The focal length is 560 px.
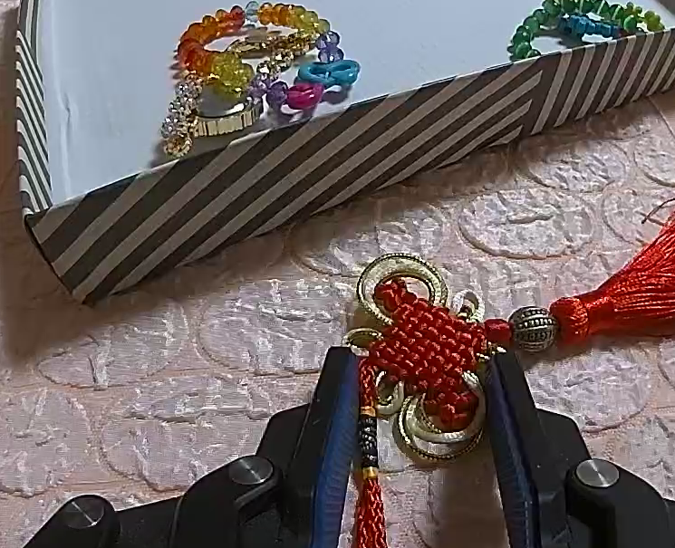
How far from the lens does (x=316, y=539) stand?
7.3 cm

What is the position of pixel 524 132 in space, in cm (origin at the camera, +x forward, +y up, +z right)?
(17.4, 4.7, 6.2)

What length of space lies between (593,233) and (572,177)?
2.4cm

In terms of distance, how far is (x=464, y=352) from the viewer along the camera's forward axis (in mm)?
127

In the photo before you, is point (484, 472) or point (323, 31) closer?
point (484, 472)

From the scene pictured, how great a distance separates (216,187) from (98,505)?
0.262 ft

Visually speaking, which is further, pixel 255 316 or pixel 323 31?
pixel 323 31

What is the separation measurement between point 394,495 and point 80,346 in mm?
87

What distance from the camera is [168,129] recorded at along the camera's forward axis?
0.172 m

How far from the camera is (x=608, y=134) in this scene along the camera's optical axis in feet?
0.598

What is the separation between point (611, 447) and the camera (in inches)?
4.64

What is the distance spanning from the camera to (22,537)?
0.347 ft

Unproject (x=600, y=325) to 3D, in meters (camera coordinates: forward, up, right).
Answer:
(0.132, -0.014, 0.067)

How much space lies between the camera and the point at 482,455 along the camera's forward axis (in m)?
0.119

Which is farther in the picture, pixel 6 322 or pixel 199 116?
pixel 199 116

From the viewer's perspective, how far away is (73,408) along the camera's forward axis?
0.126m

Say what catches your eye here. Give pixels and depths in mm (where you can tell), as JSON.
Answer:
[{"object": "striped tray", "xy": [337, 171], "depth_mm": 147}, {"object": "rainbow bead bracelet", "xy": [246, 35]}, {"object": "green bead bracelet", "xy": [582, 17]}]

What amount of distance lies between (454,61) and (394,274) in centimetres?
10.7
